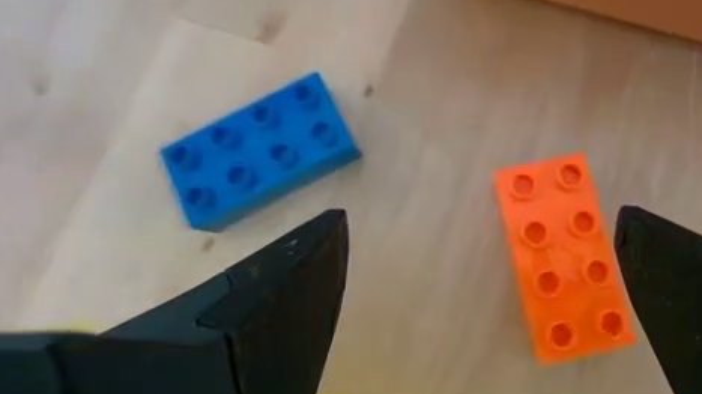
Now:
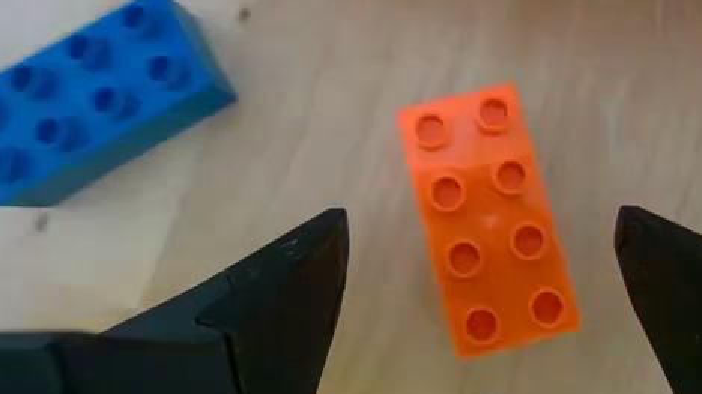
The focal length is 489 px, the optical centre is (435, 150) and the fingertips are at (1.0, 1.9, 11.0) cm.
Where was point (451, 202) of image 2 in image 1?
[538, 241]
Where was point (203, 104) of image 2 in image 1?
[341, 159]
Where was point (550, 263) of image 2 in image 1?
[614, 290]
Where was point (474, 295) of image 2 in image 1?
[556, 312]
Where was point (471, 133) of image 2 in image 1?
[552, 189]
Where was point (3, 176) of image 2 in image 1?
[202, 206]
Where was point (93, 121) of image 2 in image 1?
[268, 168]
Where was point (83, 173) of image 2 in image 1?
[249, 207]
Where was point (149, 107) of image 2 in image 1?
[306, 160]
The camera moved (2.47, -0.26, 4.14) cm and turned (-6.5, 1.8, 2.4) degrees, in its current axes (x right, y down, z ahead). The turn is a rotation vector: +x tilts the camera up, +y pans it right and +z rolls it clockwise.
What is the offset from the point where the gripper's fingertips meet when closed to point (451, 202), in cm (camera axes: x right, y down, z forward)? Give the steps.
In image 1: (538, 241)
Lens distortion: small
Corrected for the turn = (538, 241) rotated by (6.5, -1.8, -2.4) degrees = (523, 180)
Disparity in x = 523 - 451 = 72 px
Pixels from centre = 523 - 435 = 88 px
Depth = (focal length · move right - pixels from centre · move ahead) / disparity = (489 · 2.47 - 88 · 4.14) / 72 = (1207.83 - 364.32) / 72 = 843.51 / 72 = 11.7 cm
Right of the camera = (x - centre x) · depth / focal length = (451 - 435) · 11.7 / 489 = 0.4 cm
Down from the camera = (y - centre y) · depth / focal length = (202 - 150) · 11.7 / 489 = 1.2 cm
Offset = (right, down, depth) - fingertips = (0.4, 1.2, 11.7) - (1.0, 1.9, 11.0) = (-0.6, -0.7, 0.7) cm
Would the fingertips close on that exact spot? maybe
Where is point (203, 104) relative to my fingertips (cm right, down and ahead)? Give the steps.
In image 1: (341, 159)
Lens distortion: small
Corrected for the turn = (341, 159) rotated by (6.5, -1.8, -2.4) degrees = (324, 108)
Disparity in x = 324 - 203 = 121 px
Pixels from centre = 324 - 435 = -111 px
Depth = (focal length · move right - pixels from centre · move ahead) / disparity = (489 · 2.47 - (-111) · 4.14) / 121 = (1207.83 - (-459.54)) / 121 = 1667.37 / 121 = 13.8 cm
Right of the camera = (x - centre x) · depth / focal length = (203 - 435) · 13.8 / 489 = -6.5 cm
Down from the camera = (y - centre y) · depth / focal length = (104 - 150) · 13.8 / 489 = -1.3 cm
Offset = (right, down, depth) - fingertips = (-6.5, -1.3, 13.8) - (1.0, 1.9, 11.0) = (-7.5, -3.2, 2.8) cm
Would the fingertips close on that exact spot? no
